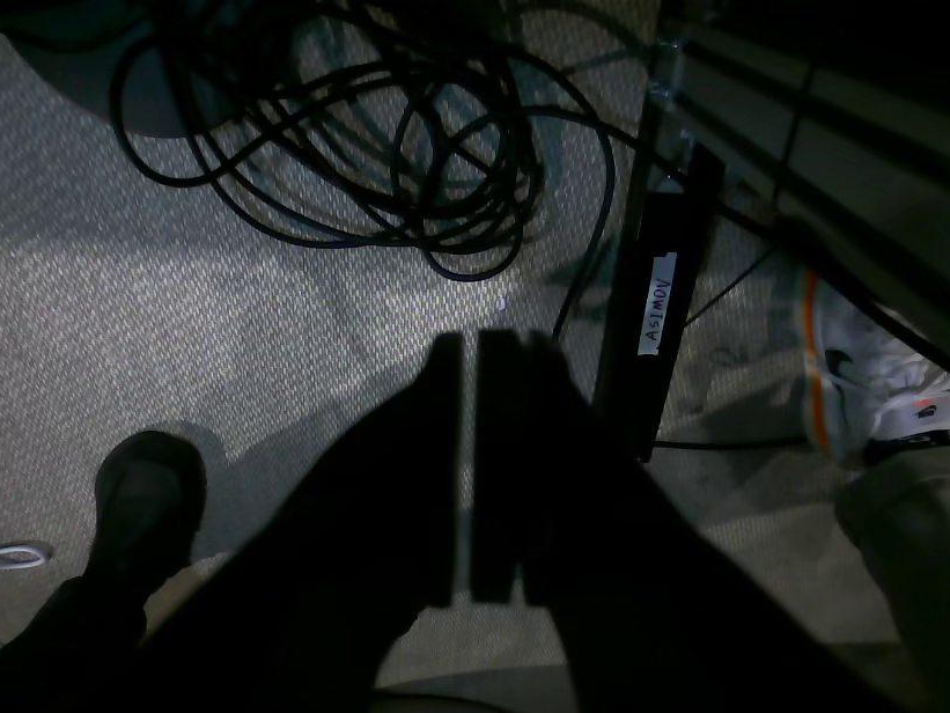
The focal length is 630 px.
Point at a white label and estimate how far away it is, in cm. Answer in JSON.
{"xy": [662, 276], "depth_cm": 60.8}
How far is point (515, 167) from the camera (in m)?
0.60
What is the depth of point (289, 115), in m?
0.57
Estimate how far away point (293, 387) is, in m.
0.75
